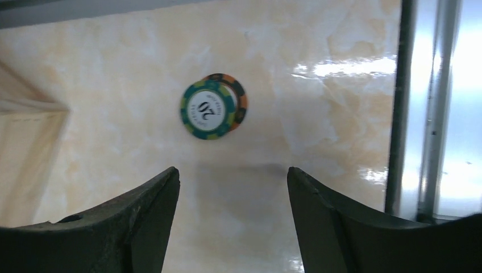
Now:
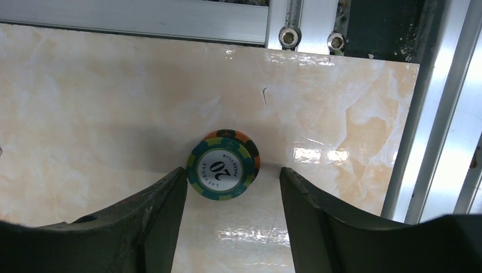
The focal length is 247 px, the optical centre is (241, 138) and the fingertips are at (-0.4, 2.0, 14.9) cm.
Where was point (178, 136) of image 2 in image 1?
[181, 85]
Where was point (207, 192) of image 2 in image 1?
[197, 132]
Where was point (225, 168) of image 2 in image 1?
[210, 107]
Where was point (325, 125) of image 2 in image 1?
[307, 57]
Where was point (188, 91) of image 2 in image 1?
[185, 46]
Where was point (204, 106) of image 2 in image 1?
[198, 56]
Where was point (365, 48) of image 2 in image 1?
out of view
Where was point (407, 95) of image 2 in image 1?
[394, 10]
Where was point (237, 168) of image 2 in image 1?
[220, 107]
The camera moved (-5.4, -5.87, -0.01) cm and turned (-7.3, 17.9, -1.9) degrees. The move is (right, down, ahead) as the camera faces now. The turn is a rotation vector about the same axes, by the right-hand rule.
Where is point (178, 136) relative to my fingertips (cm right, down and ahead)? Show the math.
In image 1: (181, 85)
Lens distortion: small
Corrected for the turn = (181, 85) rotated by (7.3, -17.9, 1.9) degrees = (87, 37)
Shift in y = 37 − 136 = -99 px
Pixels from centre = 37 − 138 = -101 px
Depth = (focal length × move down − pixels from centre × move ahead) / shift = (247 × (-5.87) − (-101) × (-0.01)) / (-99) = (-1449.89 − 1.01) / (-99) = -1450.9 / (-99) = 14.7 cm
Right of the camera = (x − centre x) × depth / focal length = (178 − 241) × 14.7 / 247 = -3.7 cm
Down from the camera = (y − centre y) × depth / focal length = (136 − 138) × 14.7 / 247 = -0.1 cm
From the fingertips = (right, down, depth) − fingertips = (-3.7, -0.1, 14.7) − (-0.4, 2.0, 14.9) = (-3.3, -2.1, -0.2) cm
Between the fingers? maybe
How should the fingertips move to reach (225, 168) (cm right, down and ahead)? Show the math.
In image 1: (210, 107)
Lens distortion: small
Corrected for the turn = (210, 107) rotated by (7.3, -17.9, 1.9) degrees = (125, 67)
Shift in y = 67 − 168 = -101 px
Pixels from centre = 67 − 138 = -71 px
Depth = (focal length × move down − pixels from centre × move ahead) / shift = (247 × (-5.87) − (-71) × (-0.01)) / (-101) = (-1449.89 − 0.71) / (-101) = -1450.6 / (-101) = 14.4 cm
Right of the camera = (x − centre x) × depth / focal length = (225 − 241) × 14.4 / 247 = -0.9 cm
Down from the camera = (y − centre y) × depth / focal length = (168 − 138) × 14.4 / 247 = 1.7 cm
From the fingertips = (right, down, depth) − fingertips = (-0.9, 1.7, 14.4) − (-0.4, 2.0, 14.9) = (-0.5, -0.3, -0.5) cm
Between the fingers? yes
